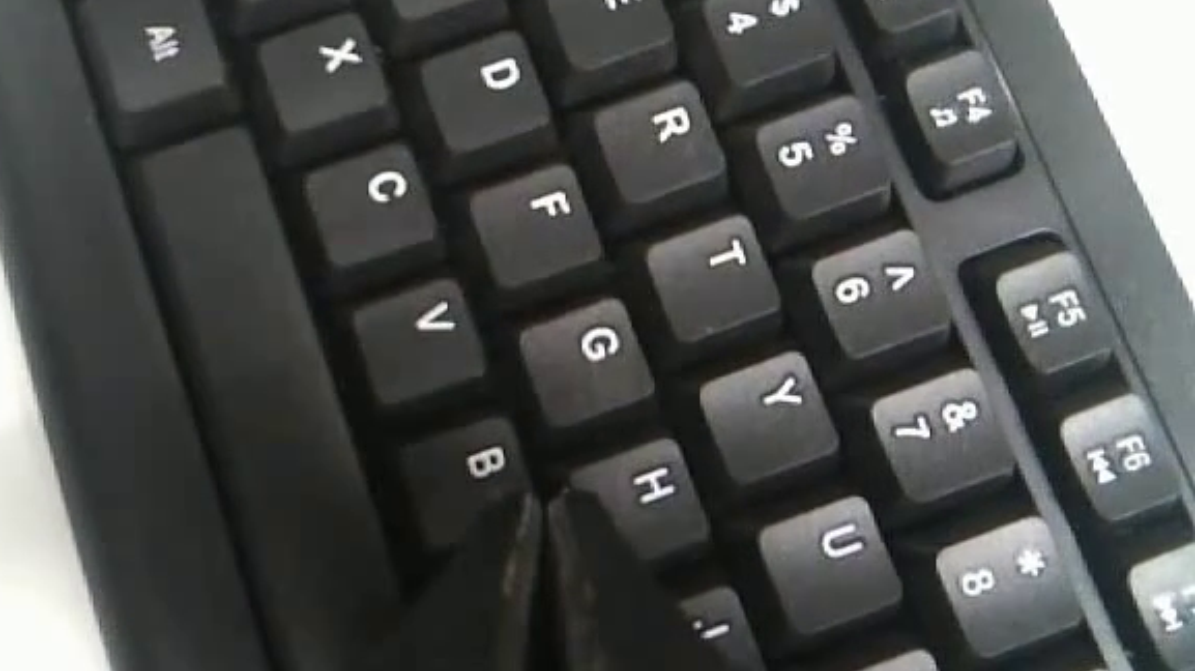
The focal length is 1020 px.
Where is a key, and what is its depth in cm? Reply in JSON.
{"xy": [156, 65], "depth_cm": 13.4}
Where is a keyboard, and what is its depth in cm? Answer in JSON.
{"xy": [709, 206], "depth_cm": 13.3}
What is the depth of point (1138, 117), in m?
0.156
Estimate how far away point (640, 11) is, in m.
0.135
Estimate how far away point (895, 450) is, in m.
0.125
